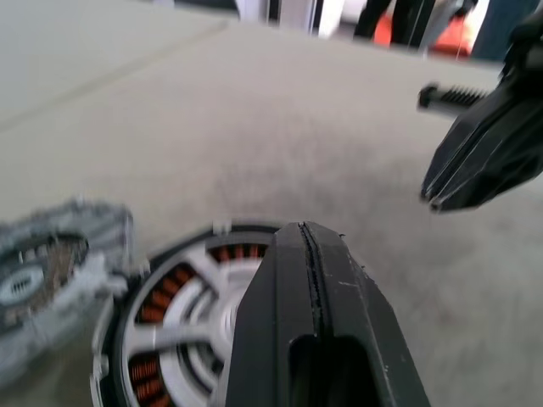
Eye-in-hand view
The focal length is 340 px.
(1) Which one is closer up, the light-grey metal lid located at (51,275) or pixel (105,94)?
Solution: The light-grey metal lid located at (51,275)
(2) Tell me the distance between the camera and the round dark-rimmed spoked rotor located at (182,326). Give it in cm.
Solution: 11.6 cm
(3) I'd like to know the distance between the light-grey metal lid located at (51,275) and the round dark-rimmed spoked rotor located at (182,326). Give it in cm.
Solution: 5.9 cm
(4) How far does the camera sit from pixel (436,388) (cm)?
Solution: 13.2 cm
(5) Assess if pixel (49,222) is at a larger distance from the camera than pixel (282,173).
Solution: No
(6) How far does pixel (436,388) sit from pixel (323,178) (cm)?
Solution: 14.0 cm
